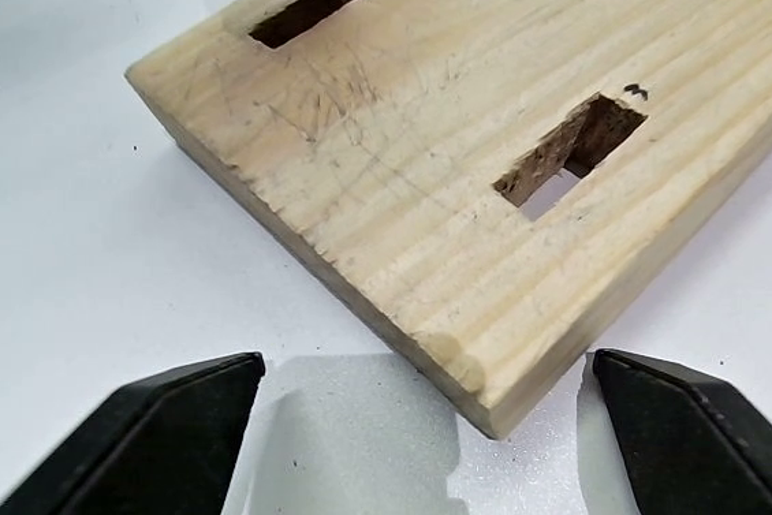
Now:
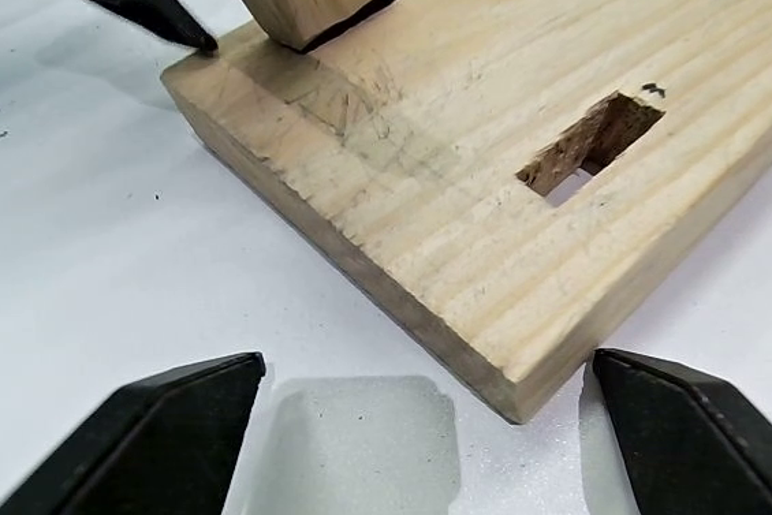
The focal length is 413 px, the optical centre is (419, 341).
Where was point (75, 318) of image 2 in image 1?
[61, 266]
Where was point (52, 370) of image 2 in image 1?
[39, 313]
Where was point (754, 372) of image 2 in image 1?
[682, 317]
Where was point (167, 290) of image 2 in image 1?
[147, 241]
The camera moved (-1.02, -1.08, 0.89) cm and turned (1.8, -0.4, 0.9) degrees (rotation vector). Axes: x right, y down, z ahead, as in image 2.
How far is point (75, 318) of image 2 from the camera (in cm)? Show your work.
In image 1: (61, 266)
Lens distortion: small
With the camera's turn undone = (61, 266) rotated by (-1.8, 0.4, -0.9) degrees = (67, 285)
Parallax in y = 285 - 318 = -33 px
Pixels from centre = 285 - 341 = -56 px
Depth = (focal length * move down - pixels from centre * move ahead) / parallax = (413 * (-1.08) - (-56) * 0.89) / (-33) = (-446.04 - (-49.84)) / (-33) = -396.2 / (-33) = 12.0 cm
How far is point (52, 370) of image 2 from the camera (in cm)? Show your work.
In image 1: (39, 313)
Lens distortion: small
With the camera's turn undone = (39, 313) rotated by (-1.8, 0.4, -0.9) degrees = (45, 332)
Parallax in y = 332 - 370 = -38 px
Pixels from centre = 332 - 341 = -9 px
Depth = (focal length * move down - pixels from centre * move ahead) / parallax = (413 * (-1.08) - (-9) * 0.89) / (-38) = (-446.04 - (-8.01)) / (-38) = -438.03 / (-38) = 11.5 cm
